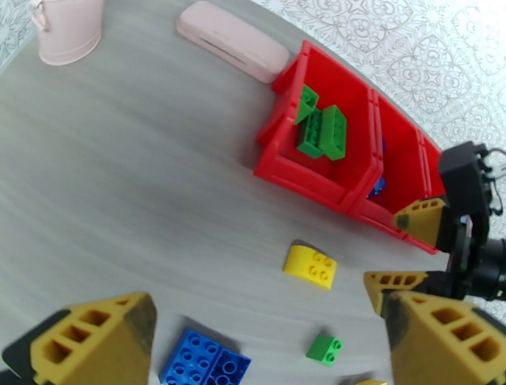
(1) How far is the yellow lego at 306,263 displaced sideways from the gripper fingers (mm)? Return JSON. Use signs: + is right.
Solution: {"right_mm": 42}
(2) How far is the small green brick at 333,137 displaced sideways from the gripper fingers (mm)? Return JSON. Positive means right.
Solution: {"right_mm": 79}
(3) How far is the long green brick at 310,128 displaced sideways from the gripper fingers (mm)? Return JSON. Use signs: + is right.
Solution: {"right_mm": 56}
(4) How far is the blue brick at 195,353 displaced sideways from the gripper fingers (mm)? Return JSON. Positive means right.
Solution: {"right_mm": -61}
